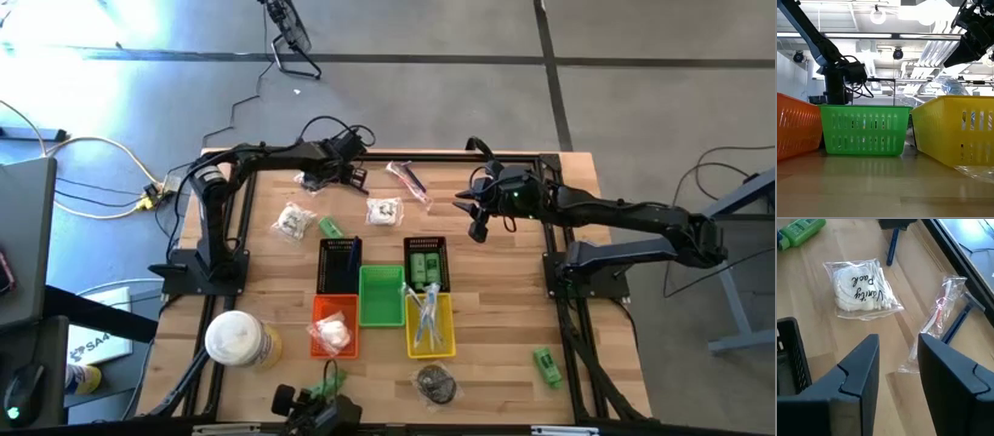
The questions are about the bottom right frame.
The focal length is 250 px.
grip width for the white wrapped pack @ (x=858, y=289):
0.079 m
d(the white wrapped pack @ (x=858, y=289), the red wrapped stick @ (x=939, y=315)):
0.123 m
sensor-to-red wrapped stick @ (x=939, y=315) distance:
0.363 m
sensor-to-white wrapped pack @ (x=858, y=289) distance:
0.342 m
